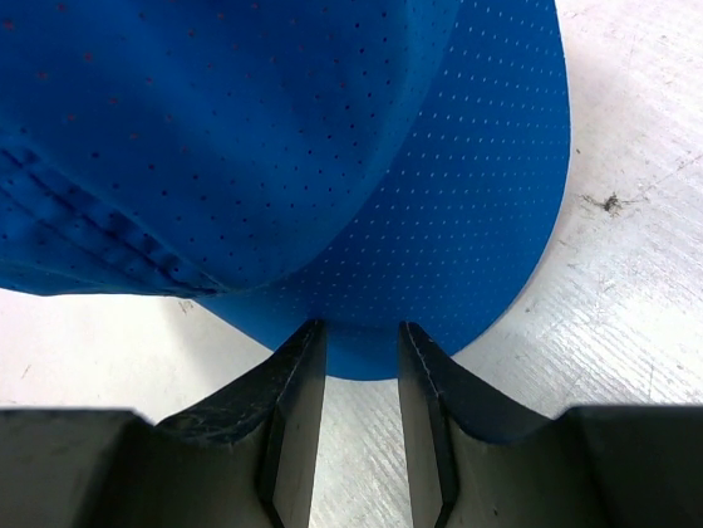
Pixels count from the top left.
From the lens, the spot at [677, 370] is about 14 cm away.
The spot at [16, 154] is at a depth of 7 cm.
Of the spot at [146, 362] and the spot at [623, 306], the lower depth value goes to the spot at [623, 306].
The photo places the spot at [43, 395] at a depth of 27 cm.
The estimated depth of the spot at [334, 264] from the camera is 13 cm.
